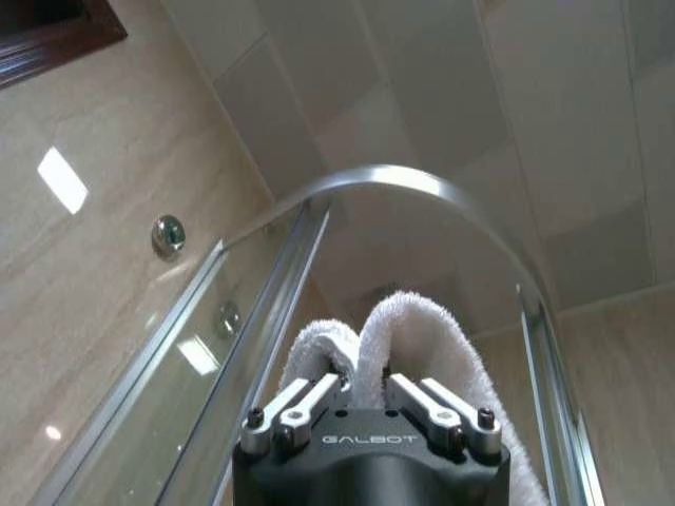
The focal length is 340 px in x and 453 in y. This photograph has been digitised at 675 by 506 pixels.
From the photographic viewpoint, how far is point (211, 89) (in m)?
1.280

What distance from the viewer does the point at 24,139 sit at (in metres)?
0.781

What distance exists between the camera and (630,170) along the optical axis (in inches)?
39.44

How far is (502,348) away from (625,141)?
65.1 centimetres

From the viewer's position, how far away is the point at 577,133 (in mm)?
999

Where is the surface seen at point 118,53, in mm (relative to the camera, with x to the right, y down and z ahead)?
(-661, -463, 1018)

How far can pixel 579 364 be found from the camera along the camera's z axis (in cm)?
113.7

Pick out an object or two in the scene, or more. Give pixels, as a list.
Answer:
- towel (417, 327)

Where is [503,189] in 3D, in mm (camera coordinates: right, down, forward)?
(537, -178, 1136)

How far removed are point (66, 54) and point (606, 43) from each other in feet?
4.609

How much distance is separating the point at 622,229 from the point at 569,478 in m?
0.760

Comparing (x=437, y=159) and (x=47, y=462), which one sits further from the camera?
(x=437, y=159)

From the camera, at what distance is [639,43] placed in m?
0.872

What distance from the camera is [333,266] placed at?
4.762 ft

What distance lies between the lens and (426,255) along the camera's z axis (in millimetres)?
1305

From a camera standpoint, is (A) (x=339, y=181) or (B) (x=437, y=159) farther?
(B) (x=437, y=159)

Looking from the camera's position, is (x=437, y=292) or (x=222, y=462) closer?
(x=222, y=462)

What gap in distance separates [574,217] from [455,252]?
1.244 ft
